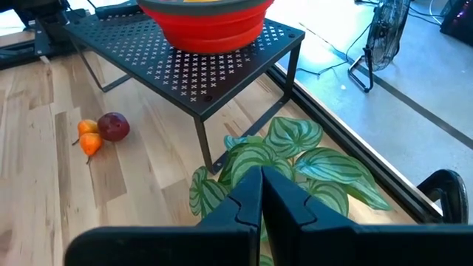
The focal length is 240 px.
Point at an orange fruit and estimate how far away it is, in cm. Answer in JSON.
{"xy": [91, 141], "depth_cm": 38.0}
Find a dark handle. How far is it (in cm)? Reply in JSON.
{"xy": [442, 187], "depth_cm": 31.2}
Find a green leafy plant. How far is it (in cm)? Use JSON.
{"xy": [330, 174], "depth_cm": 20.6}
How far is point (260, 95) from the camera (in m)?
0.471
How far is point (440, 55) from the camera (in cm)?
200.6
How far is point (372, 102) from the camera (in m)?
1.655
